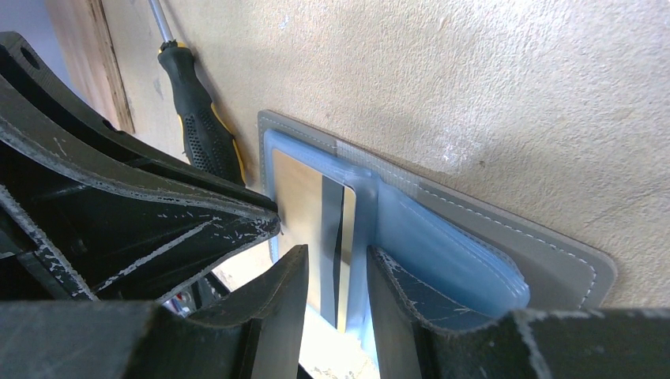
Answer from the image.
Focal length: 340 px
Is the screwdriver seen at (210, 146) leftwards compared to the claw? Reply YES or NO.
YES

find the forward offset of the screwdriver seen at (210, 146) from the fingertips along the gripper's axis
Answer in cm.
7.1 centimetres

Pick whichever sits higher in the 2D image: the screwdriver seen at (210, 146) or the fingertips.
the screwdriver seen at (210, 146)

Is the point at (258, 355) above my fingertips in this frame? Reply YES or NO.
NO

